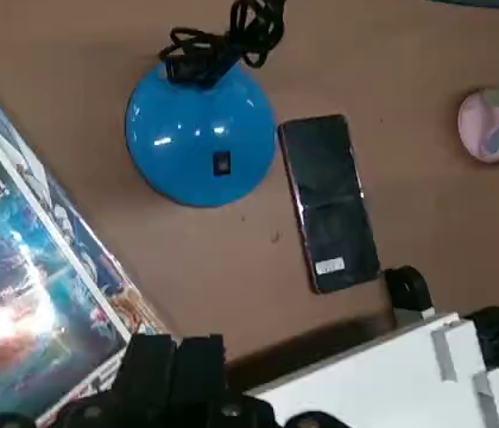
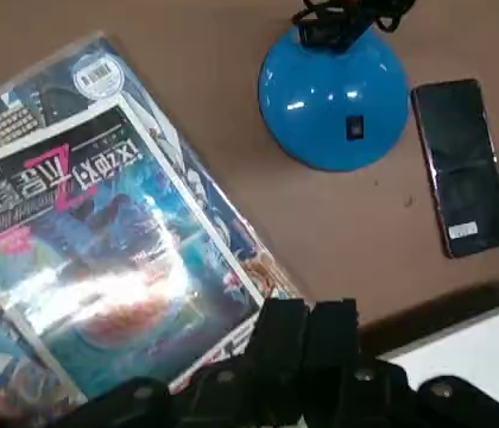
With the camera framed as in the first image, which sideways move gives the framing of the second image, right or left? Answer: left
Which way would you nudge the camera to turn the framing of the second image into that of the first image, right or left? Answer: right
